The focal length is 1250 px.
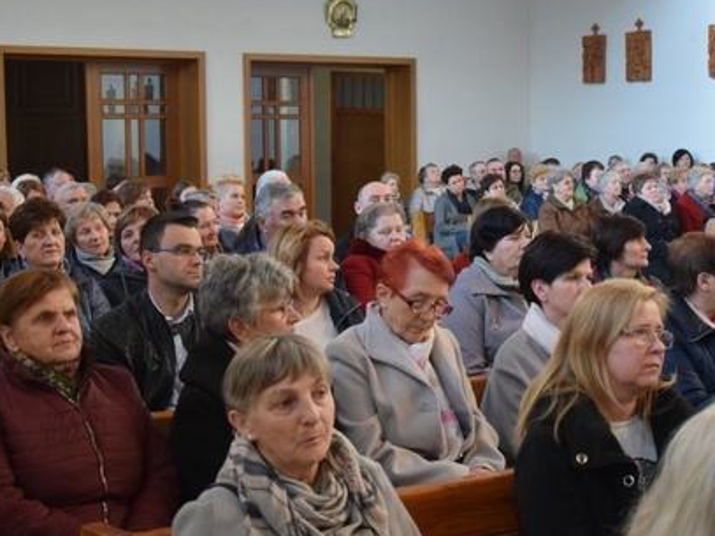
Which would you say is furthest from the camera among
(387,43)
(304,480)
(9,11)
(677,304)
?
(387,43)

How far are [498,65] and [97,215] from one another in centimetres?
1069

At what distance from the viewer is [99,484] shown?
120 inches

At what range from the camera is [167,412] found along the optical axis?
11.6ft

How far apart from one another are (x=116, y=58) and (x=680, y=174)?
19.8 feet

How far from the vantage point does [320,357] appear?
2.42 m

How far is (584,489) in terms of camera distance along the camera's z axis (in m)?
2.53

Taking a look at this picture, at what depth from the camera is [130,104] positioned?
1339 cm

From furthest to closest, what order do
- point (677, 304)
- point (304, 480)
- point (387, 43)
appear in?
point (387, 43) > point (677, 304) > point (304, 480)

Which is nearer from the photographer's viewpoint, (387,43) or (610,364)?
(610,364)

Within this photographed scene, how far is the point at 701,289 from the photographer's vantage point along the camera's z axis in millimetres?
4025

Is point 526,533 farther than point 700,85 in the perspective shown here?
No

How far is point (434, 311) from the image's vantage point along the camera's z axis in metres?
3.24

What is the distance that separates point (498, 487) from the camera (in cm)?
274

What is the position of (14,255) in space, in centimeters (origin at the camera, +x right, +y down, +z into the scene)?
(-136, -5, 503)

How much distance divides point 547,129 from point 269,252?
11.6 m

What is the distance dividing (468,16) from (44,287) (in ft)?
40.7

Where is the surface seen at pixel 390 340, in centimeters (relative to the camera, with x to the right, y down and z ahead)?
(9, 19, 324)

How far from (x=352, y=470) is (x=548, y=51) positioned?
13.4 metres

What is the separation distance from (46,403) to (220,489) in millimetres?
904

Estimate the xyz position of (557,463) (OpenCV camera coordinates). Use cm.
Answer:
(41, 40, 254)

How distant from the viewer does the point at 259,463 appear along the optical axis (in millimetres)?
2290

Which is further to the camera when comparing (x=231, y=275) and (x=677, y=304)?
(x=677, y=304)
